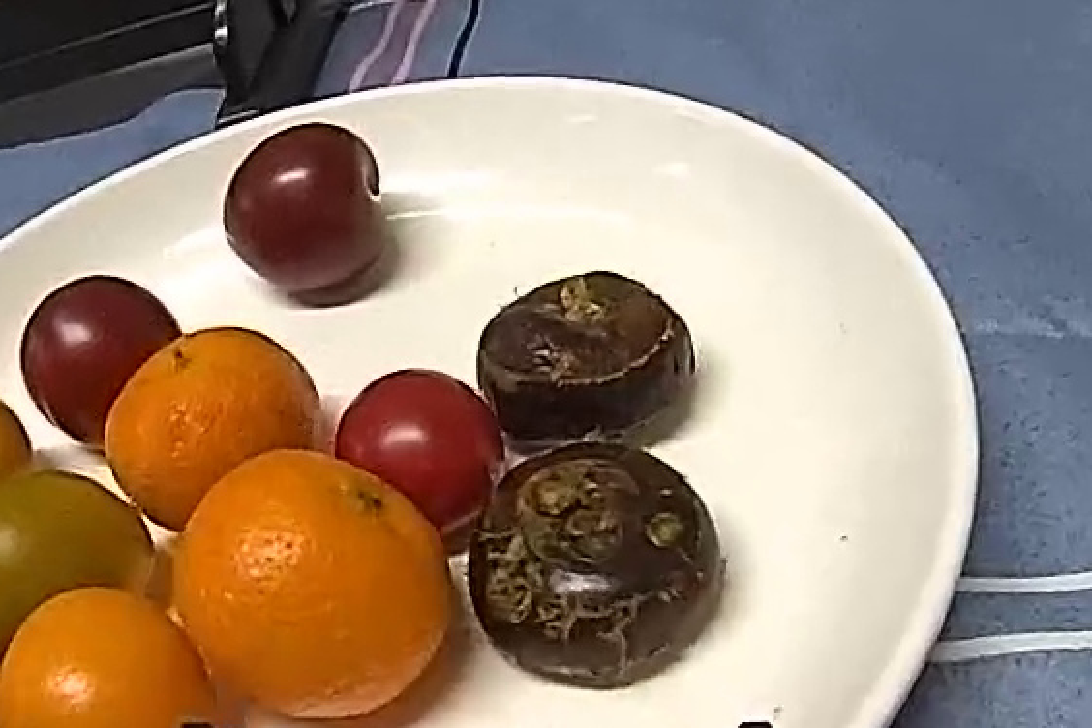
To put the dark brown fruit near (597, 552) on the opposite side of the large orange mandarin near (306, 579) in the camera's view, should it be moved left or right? left
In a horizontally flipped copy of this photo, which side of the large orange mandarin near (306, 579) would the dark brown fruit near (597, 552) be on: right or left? left
